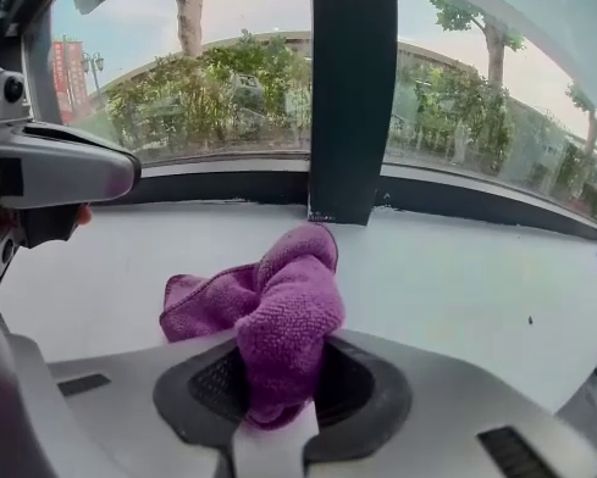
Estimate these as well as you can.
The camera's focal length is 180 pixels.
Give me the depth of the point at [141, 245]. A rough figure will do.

19 cm

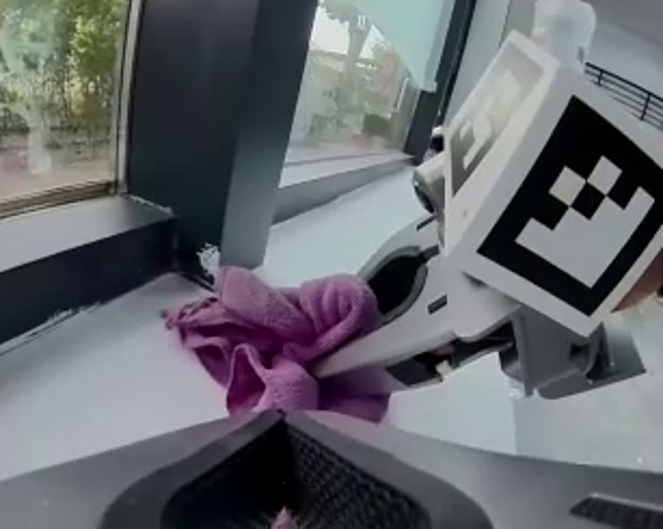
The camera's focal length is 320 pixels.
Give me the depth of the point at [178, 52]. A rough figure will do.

19 cm

